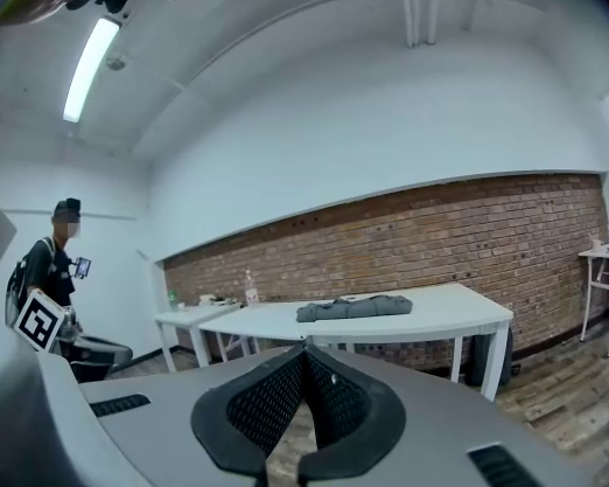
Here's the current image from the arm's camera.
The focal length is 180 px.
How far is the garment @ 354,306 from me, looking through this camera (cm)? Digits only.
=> 74.0
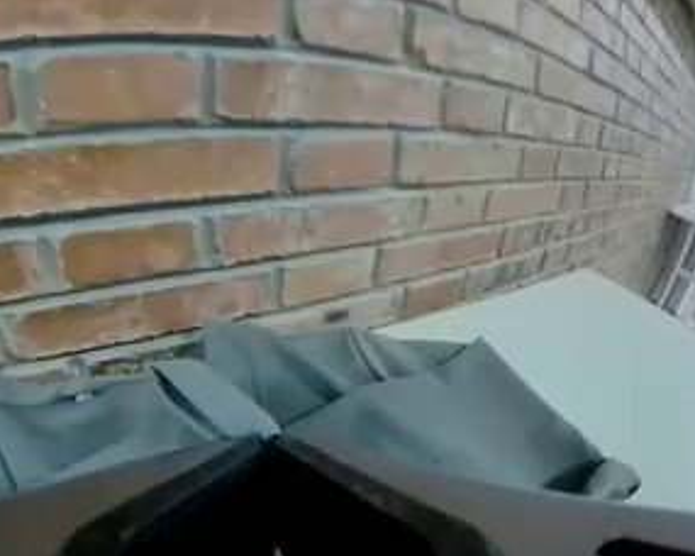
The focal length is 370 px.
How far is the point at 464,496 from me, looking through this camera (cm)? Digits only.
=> 7.2
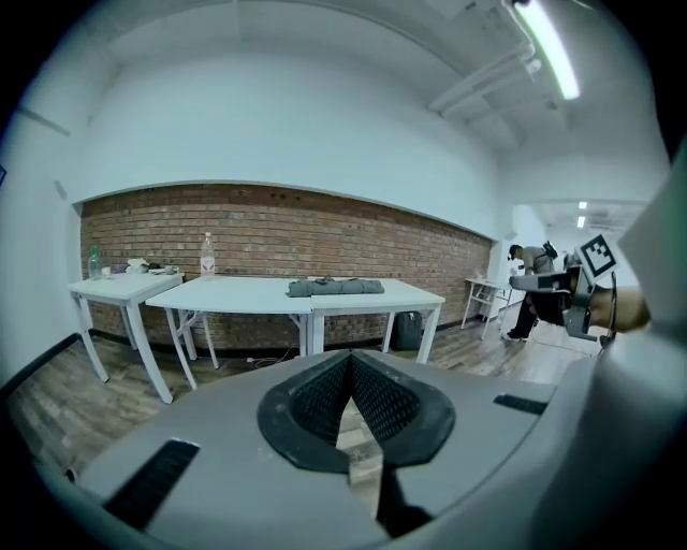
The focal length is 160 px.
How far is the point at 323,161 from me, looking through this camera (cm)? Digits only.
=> 105.1
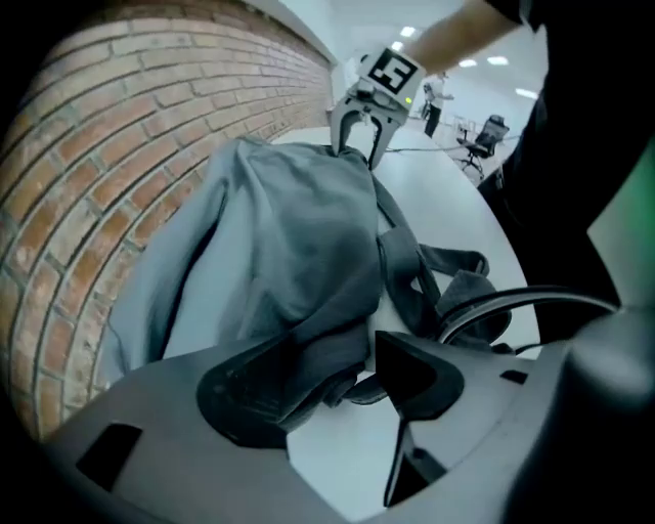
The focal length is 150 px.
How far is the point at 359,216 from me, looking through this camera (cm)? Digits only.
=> 13.6
